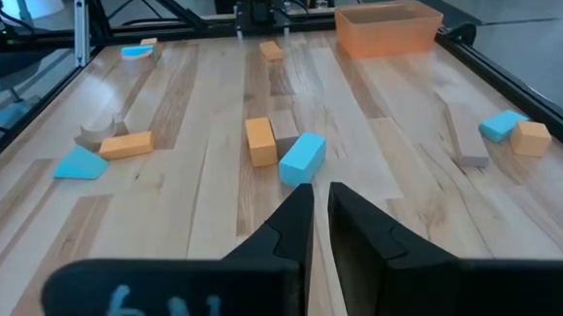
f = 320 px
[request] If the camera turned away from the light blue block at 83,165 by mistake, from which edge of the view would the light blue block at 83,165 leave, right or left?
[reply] left
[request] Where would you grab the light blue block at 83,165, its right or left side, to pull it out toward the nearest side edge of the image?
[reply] left
